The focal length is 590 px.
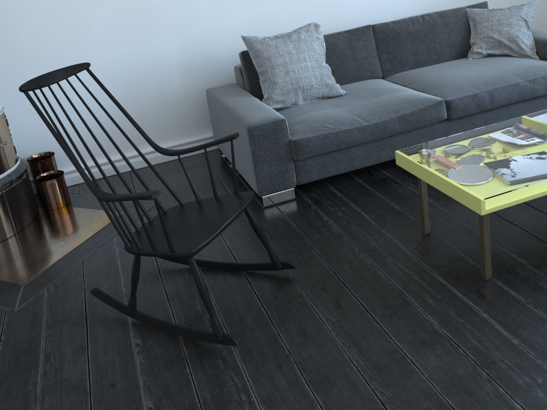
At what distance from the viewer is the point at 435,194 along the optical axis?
312 cm

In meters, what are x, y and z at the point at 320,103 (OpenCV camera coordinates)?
(0.29, -0.61, 3.54)

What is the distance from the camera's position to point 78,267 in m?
2.97

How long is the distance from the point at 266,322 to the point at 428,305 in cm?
62

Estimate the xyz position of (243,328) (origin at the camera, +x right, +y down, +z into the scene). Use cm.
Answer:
(-11, 47, 235)

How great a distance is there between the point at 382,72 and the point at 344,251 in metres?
1.72

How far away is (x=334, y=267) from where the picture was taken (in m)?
2.64

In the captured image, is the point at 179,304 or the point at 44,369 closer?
the point at 44,369

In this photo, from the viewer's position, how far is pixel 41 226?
3.47m

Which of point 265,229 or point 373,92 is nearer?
point 265,229

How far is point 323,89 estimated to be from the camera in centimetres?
357

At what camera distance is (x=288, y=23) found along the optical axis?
4.07m

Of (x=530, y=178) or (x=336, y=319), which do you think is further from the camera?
(x=530, y=178)

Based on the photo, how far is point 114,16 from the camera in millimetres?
3681

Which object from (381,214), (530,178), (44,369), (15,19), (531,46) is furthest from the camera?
(530,178)

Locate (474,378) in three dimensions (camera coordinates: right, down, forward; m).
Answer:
(0.63, 0.53, 1.97)

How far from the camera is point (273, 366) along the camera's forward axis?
7.03 ft

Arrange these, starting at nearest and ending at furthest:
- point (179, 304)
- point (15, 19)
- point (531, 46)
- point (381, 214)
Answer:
point (179, 304) → point (381, 214) → point (15, 19) → point (531, 46)

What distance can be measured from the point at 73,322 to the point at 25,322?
230mm

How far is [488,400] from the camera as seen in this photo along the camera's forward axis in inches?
74.1

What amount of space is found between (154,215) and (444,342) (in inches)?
72.0

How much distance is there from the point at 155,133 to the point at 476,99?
6.94 ft

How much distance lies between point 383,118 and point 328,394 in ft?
5.67
